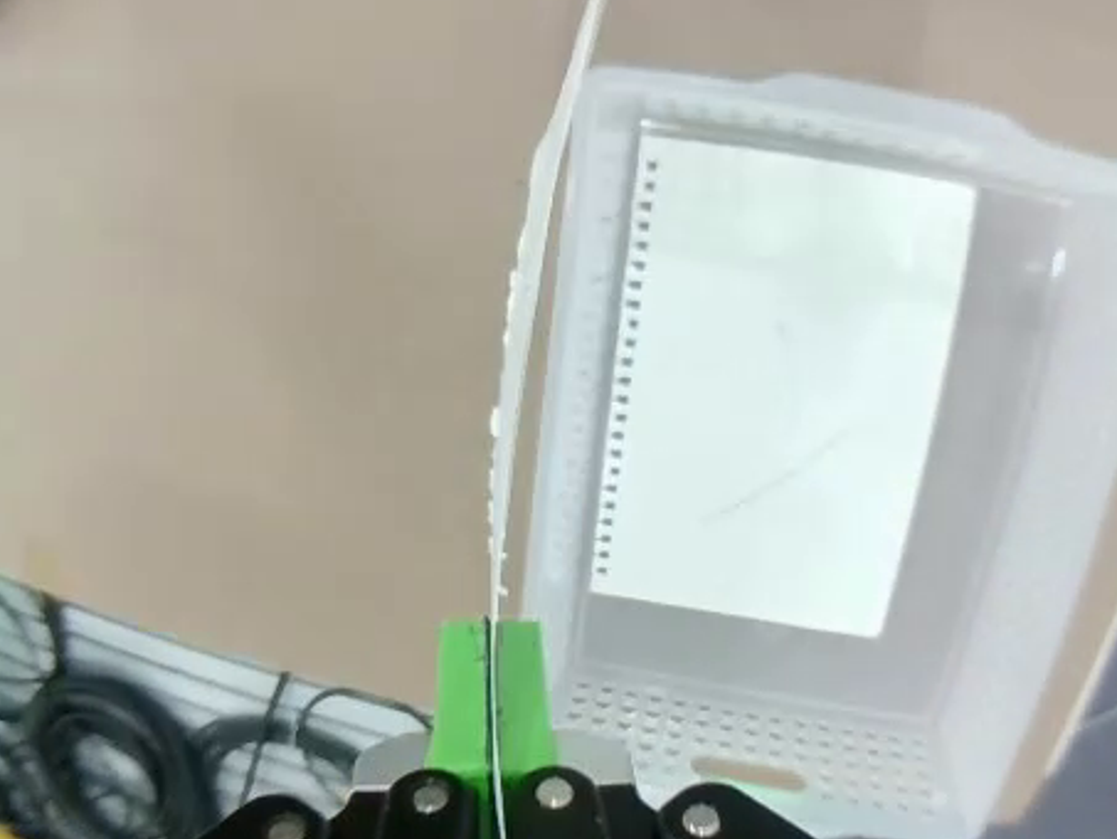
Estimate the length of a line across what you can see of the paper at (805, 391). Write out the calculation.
Real span ≈ 14.1 cm
Edge pixels: (614, 360), (935, 413)
Span in pixels = √((935 - 614)² + (413 - 360)²) = 325 px
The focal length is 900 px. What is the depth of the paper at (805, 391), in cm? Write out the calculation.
Depth = focal length · real span / span in pixels = 900 · 14.1 / 325 = 39.0 cm
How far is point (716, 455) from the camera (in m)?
0.39
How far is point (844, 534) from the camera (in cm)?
38.9
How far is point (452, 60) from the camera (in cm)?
35.4
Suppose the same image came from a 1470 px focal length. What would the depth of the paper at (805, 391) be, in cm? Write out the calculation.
Depth = focal length · real span / span in pixels = 1470 · 14.1 / 325 = 63.8 cm
